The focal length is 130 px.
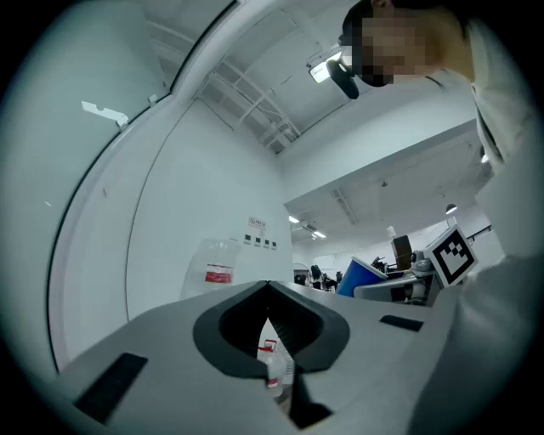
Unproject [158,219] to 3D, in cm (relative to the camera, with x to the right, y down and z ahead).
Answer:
(-77.8, 1.6, 70.6)

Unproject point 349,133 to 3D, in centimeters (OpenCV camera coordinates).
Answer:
(120.6, -130.1, 159.6)

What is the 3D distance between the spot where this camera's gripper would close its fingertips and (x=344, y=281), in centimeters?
17.2

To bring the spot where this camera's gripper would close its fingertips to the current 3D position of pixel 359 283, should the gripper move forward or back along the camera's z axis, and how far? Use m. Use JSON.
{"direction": "forward", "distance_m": 0.067}

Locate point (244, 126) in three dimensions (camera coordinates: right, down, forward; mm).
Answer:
(-500, -1648, 1990)

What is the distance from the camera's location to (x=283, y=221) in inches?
78.10

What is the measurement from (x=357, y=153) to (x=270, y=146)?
1729mm

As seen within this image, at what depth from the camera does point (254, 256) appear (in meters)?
1.297

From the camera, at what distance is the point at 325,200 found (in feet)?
13.937

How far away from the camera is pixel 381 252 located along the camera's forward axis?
4.611 m

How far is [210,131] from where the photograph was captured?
1.314 meters

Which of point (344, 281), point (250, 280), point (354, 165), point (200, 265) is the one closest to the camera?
point (344, 281)

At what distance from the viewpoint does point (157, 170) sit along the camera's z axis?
761mm

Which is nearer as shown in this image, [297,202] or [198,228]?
[198,228]

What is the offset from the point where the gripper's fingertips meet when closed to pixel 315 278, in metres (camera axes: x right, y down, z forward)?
(2.041, 2.817, 5.385)

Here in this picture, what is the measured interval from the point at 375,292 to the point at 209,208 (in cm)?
117.4

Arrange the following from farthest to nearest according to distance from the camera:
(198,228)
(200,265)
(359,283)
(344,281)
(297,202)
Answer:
1. (297,202)
2. (198,228)
3. (200,265)
4. (344,281)
5. (359,283)

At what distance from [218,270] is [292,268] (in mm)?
1310

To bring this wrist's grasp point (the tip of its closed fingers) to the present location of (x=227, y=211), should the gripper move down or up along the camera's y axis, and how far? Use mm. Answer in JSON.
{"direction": "up", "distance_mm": 105}

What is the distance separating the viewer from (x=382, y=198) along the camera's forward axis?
3.581 meters

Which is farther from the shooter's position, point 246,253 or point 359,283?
point 246,253

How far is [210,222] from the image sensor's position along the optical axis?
40.54 inches

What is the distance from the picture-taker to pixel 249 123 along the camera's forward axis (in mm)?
2054

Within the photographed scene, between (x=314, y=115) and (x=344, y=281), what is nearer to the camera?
(x=344, y=281)

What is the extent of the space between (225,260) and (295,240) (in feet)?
18.607

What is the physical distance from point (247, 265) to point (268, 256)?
330mm

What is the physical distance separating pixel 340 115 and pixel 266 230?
94.71 inches
